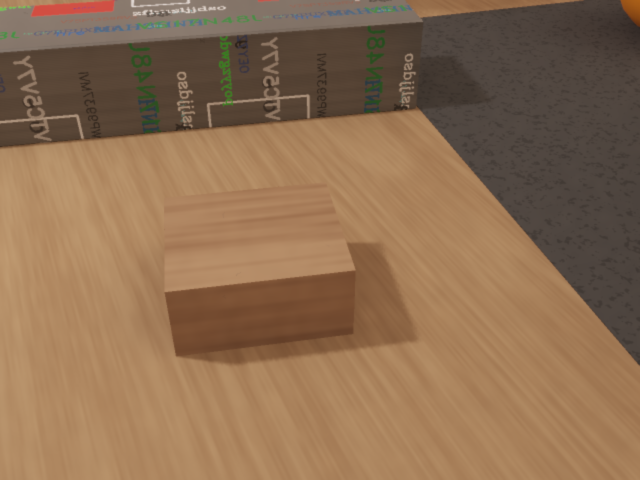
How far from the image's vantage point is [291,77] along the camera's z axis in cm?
27.2

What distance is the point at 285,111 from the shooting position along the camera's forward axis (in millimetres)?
280

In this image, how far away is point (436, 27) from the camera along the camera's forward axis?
0.36 metres

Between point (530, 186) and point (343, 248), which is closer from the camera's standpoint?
point (343, 248)

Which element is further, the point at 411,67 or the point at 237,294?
the point at 411,67

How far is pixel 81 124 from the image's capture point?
0.27 meters

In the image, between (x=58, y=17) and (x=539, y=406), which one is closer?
(x=539, y=406)

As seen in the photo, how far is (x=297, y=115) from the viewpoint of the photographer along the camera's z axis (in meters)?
0.28

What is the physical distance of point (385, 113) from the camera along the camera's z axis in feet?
0.95

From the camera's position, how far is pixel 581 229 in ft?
0.74

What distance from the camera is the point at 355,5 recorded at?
281mm

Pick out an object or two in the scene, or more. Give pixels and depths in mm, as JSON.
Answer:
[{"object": "block", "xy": [256, 268], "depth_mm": 176}]

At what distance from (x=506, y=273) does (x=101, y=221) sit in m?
0.13

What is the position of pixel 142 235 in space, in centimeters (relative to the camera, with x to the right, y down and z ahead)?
(-5.6, -0.1, 22.4)

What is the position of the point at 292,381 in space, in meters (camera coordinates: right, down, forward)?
(-0.007, 0.035, 0.176)

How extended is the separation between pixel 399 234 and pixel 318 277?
0.06m

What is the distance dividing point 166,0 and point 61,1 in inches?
5.64

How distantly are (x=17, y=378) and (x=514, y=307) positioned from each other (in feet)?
0.43
